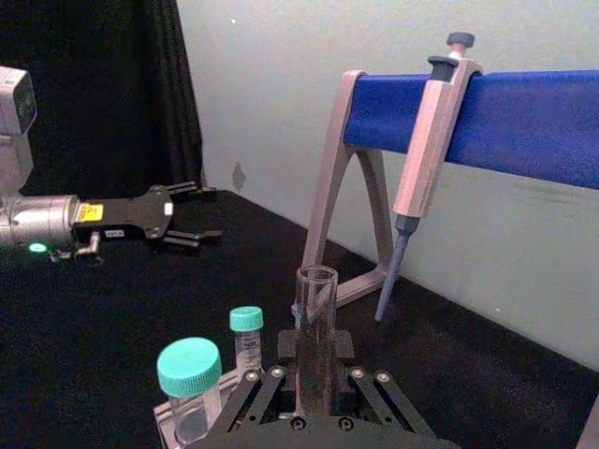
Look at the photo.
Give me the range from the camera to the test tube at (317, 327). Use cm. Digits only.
14.2
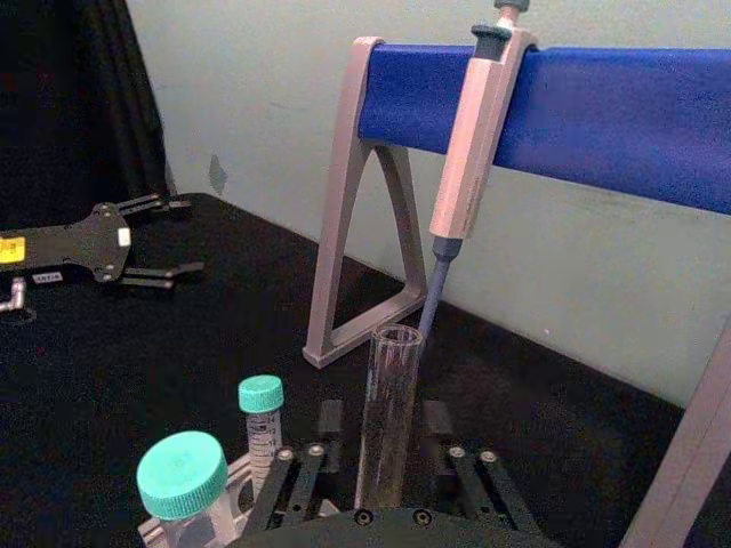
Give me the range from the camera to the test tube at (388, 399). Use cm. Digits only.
14.3
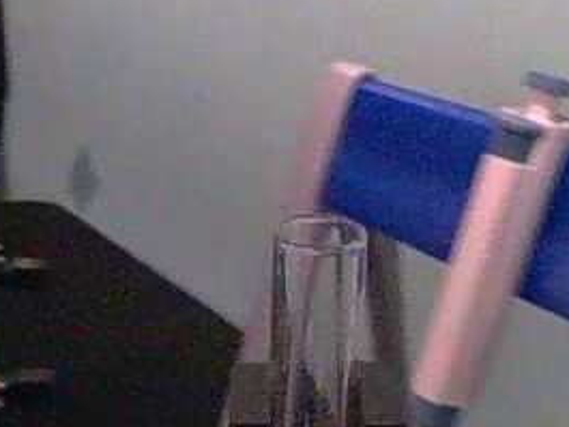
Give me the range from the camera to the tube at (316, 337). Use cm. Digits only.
14.5
